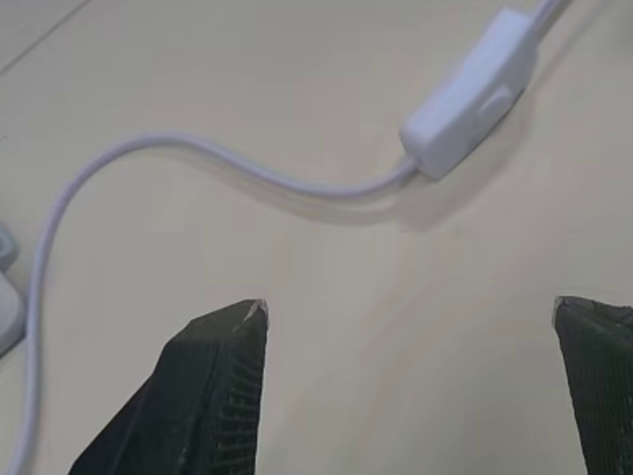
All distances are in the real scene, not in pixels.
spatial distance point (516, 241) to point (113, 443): 6.2 inches
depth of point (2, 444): 8.4 inches
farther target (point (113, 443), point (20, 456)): point (20, 456)
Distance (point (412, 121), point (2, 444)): 6.7 inches
